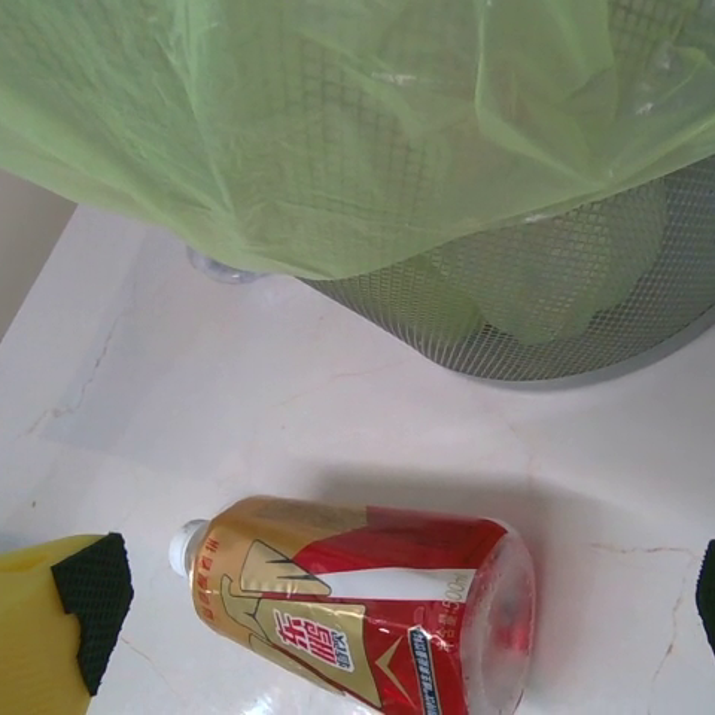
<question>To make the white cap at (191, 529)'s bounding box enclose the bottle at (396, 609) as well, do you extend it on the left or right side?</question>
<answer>right</answer>
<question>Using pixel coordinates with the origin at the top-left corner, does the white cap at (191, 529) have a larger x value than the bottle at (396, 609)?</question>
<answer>no</answer>
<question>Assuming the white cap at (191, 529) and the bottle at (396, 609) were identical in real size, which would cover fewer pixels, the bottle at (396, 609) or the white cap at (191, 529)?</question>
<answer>the white cap</answer>
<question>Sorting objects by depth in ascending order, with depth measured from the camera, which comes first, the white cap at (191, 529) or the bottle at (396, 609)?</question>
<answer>the bottle</answer>
